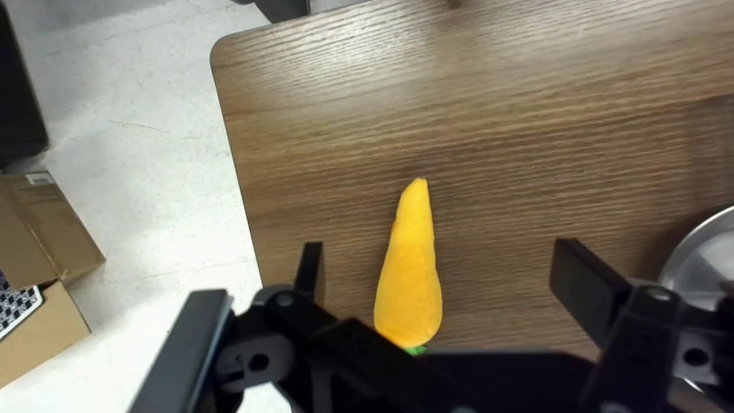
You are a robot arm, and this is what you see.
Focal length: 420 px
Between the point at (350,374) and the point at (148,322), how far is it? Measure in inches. 49.6 inches.
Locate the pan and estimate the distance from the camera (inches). (697,264), 10.9 inches
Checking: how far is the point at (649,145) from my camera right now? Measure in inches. 10.7 inches.
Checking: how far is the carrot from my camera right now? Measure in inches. 9.9 inches.
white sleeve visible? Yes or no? No.
